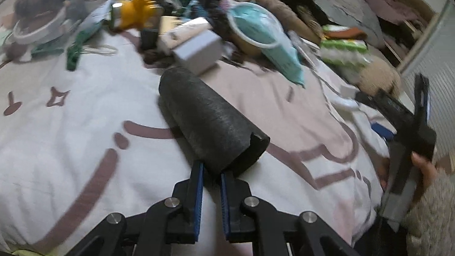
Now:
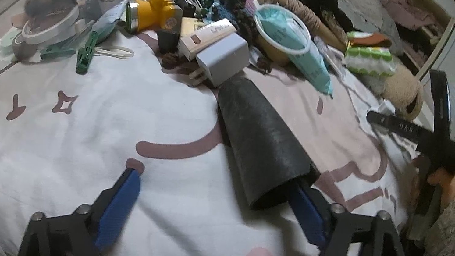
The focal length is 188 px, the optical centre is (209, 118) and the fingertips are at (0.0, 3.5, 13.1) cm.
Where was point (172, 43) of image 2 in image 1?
[152, 40]
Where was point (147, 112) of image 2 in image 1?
[131, 101]
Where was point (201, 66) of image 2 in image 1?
[177, 61]
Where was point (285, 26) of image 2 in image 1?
[257, 22]
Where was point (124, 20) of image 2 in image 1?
[108, 19]
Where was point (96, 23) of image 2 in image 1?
[83, 23]
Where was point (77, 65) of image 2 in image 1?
[67, 62]
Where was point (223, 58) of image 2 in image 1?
[197, 53]
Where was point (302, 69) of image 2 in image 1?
[274, 61]
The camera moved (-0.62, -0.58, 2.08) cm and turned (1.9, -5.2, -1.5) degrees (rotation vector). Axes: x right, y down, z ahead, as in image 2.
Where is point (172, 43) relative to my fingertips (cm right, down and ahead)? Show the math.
Same point in image 1: (152, 40)
Lens distortion: too large to triangulate
Depth ≈ 18.8 cm
Right of the camera ≈ -4.0 cm
Down from the camera ≈ -8.1 cm
Offset = (right, down, depth) - fingertips = (-4.0, -8.1, 18.8) - (0.0, 3.5, 13.1) = (-4.0, -11.6, 5.7) cm
Between the fingers? no
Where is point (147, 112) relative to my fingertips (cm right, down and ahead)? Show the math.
Same point in image 1: (131, 101)
Lens distortion: small
Corrected for the turn = (131, 101) rotated by (-1.9, 5.2, 1.5) degrees = (151, 106)
Disparity in y = 106 - 112 = -6 px, too small to triangulate
Depth ≈ 13.9 cm
Right of the camera ≈ -4.8 cm
Down from the camera ≈ -0.5 cm
Offset = (right, down, depth) - fingertips = (-4.8, -0.5, 13.9) - (0.0, 3.5, 13.1) = (-4.8, -4.0, 0.8) cm
Between the fingers? no
